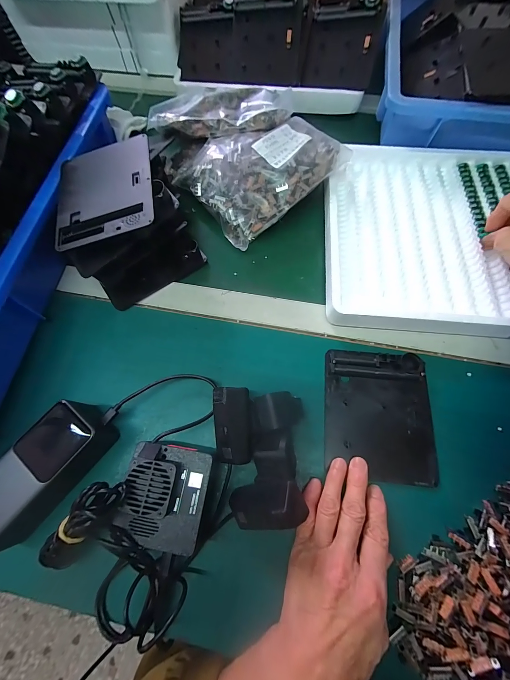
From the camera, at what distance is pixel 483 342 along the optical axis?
30.9 centimetres

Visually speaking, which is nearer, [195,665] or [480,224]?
[195,665]

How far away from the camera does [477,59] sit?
1.160ft

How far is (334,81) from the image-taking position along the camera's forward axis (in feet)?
1.44

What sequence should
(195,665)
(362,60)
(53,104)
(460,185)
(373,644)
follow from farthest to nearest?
1. (362,60)
2. (460,185)
3. (53,104)
4. (195,665)
5. (373,644)

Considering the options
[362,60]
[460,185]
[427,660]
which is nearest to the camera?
[427,660]

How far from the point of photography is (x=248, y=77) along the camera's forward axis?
449mm

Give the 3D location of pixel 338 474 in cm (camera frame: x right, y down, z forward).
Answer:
(8.0, 12.8, 25.1)

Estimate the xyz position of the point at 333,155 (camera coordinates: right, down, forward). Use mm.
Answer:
(105, -246, 353)

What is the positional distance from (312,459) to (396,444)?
0.290 ft

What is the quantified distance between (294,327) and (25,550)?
342mm

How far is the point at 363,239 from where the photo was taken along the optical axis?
34.6 cm

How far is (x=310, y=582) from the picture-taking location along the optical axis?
0.683 ft

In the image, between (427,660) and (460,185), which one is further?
(460,185)

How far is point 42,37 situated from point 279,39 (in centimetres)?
46.1

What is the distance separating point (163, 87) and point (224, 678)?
0.83m

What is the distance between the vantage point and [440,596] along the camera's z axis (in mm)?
221

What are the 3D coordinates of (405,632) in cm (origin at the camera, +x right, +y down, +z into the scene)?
(12.4, 24.2, 21.8)

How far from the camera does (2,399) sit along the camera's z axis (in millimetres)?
284

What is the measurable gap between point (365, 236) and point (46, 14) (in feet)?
2.29

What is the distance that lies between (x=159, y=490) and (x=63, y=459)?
9.0cm

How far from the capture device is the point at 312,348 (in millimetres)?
313

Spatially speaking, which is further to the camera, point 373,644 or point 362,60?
point 362,60
